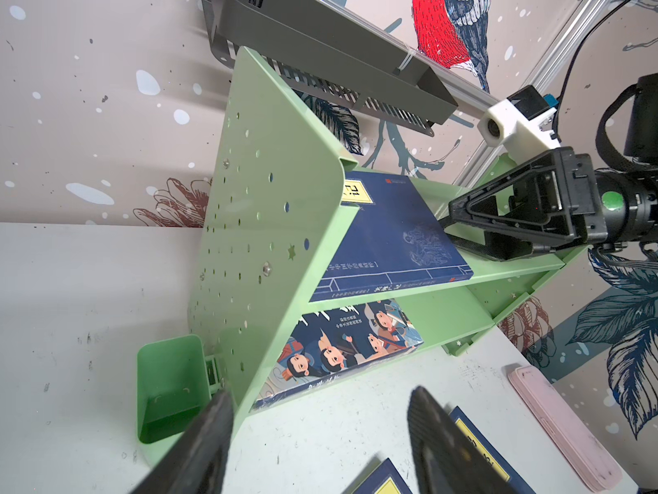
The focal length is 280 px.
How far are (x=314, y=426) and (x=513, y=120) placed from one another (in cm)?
41.6

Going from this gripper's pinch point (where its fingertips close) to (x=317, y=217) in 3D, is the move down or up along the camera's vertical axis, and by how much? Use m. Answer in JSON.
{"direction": "up", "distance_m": 0.063}

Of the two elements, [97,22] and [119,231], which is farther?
[119,231]

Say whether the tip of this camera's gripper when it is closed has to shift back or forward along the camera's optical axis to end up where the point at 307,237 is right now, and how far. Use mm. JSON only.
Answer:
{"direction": "forward", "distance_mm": 51}

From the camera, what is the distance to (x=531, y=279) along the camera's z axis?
0.497m

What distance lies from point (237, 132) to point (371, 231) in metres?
0.140

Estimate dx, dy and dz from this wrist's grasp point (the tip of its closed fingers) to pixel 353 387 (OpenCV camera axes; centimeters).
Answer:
(4.3, 16.5, 36.7)

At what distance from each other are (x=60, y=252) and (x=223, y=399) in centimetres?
50.2

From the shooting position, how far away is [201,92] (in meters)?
0.442

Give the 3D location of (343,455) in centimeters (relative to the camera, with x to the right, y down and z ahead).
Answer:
(1.9, 26.4, 38.3)

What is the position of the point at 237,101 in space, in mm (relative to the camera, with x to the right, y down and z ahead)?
(-79, -117, 234)

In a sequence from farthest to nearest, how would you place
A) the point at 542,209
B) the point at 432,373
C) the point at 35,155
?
1. the point at 432,373
2. the point at 35,155
3. the point at 542,209

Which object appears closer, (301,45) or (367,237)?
(367,237)

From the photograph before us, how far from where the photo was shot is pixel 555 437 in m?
0.556

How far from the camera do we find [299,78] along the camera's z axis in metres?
0.344

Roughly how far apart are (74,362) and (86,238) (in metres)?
0.210

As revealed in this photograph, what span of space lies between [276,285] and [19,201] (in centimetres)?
52.0

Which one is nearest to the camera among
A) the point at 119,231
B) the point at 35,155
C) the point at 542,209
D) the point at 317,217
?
the point at 317,217

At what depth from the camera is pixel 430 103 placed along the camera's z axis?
17.45 inches

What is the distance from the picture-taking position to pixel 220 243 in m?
0.279

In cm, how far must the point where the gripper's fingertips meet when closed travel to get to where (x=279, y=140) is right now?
13.8

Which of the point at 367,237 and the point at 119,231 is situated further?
the point at 119,231

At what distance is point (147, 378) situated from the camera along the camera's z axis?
0.981 ft

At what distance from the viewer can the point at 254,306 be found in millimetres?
206

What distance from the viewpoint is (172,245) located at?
1.672 feet

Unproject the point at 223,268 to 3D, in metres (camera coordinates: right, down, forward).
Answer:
(-0.104, 0.019, 0.269)

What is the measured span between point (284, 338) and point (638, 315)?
0.797 meters
